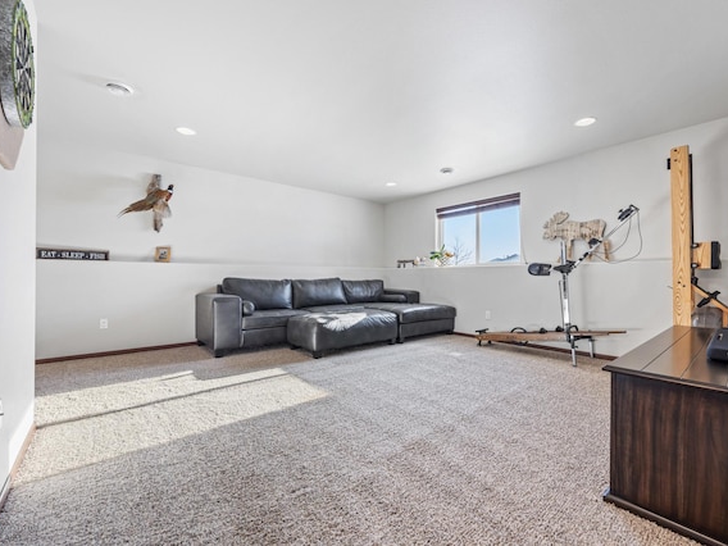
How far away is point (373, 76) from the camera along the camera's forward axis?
8.16ft

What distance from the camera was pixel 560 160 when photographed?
4197 mm

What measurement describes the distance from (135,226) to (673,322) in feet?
18.9

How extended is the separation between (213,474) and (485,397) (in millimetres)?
1803

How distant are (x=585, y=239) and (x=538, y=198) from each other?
80cm

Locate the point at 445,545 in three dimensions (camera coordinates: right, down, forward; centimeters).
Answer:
(27, 88, 111)

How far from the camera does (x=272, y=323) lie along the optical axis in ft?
13.5

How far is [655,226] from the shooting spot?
3468mm

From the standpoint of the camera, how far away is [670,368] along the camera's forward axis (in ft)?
4.31

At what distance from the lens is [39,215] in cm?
374

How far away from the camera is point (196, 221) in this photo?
15.3ft

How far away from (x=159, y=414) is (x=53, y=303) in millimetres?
2434

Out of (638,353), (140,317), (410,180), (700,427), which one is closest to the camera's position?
(700,427)

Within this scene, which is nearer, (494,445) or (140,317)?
(494,445)

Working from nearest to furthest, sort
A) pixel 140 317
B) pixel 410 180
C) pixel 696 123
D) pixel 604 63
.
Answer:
pixel 604 63
pixel 696 123
pixel 140 317
pixel 410 180

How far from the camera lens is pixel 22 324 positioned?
5.58 ft

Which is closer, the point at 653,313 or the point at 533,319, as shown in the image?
the point at 653,313

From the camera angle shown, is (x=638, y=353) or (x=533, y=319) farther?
(x=533, y=319)

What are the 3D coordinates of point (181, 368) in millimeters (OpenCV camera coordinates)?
(-1723, 903, 3312)

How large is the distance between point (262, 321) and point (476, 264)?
10.6ft

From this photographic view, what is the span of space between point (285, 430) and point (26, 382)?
52.3 inches

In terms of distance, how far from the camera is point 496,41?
2090 millimetres

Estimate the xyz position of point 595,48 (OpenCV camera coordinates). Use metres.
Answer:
(1.46, -1.41, 2.13)
